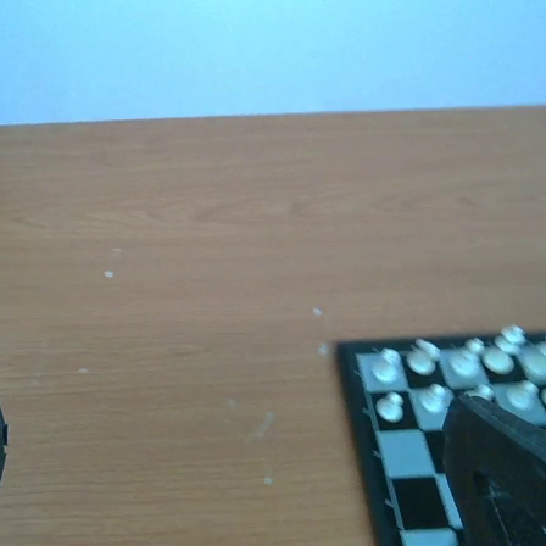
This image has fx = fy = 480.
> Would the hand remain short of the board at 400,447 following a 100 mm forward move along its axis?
yes
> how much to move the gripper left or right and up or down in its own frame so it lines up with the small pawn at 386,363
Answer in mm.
Move the gripper 127 mm to the right and 160 mm down.
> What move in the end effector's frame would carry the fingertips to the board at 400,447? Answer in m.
The fingertips will meet the board at 400,447 after a gripper-frame move of 0.124 m to the right, 0.192 m down and 0.175 m forward.
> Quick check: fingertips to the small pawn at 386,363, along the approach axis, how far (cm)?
That'd be 22.9 cm.
